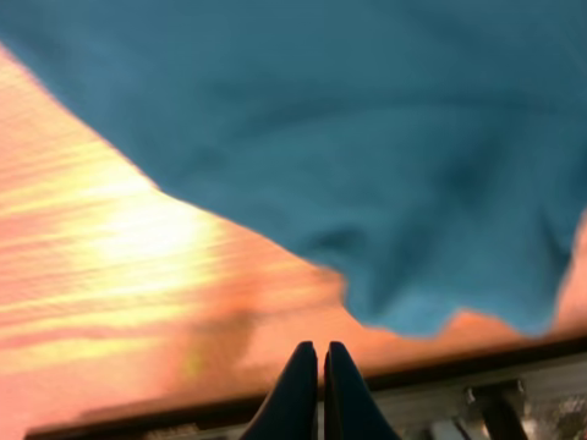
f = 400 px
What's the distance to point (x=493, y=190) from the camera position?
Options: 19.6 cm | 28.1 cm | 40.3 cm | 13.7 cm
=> 19.6 cm
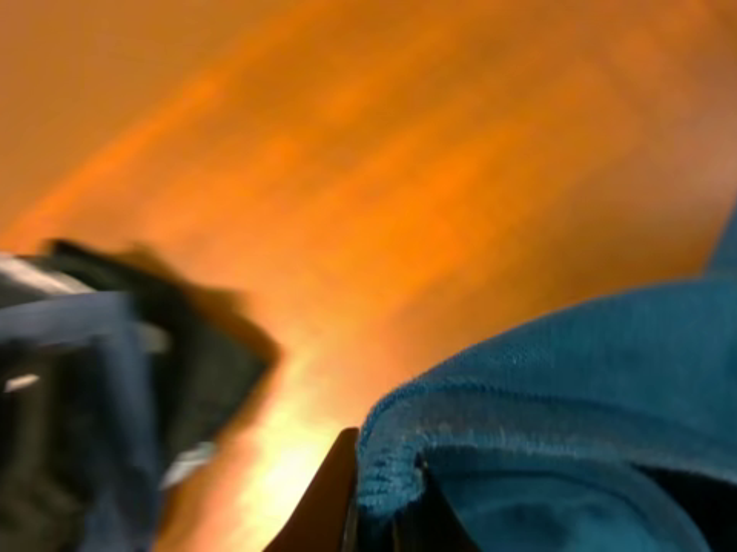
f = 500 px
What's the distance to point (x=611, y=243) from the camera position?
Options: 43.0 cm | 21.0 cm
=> 43.0 cm
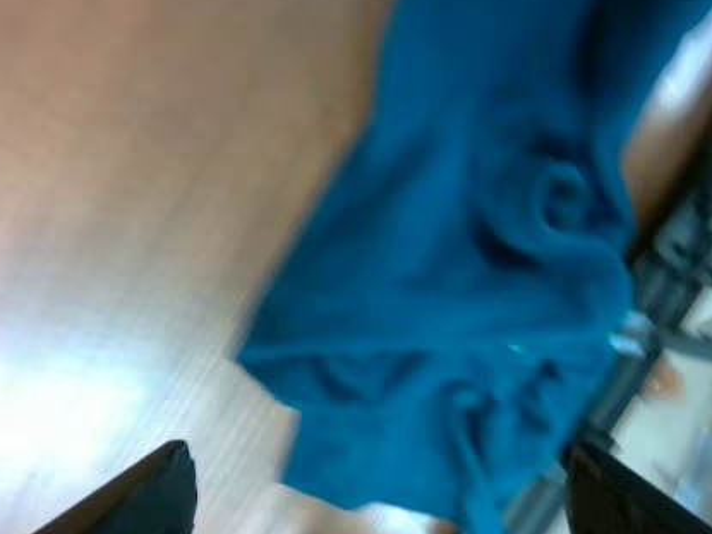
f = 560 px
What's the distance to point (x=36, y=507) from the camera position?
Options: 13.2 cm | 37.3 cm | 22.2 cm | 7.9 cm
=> 37.3 cm
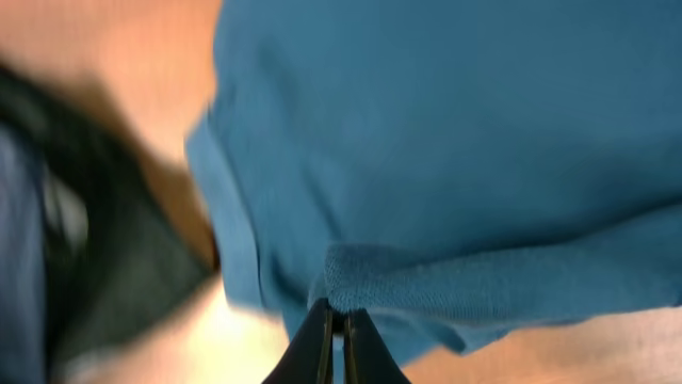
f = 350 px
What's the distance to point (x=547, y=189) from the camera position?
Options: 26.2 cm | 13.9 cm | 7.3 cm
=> 26.2 cm
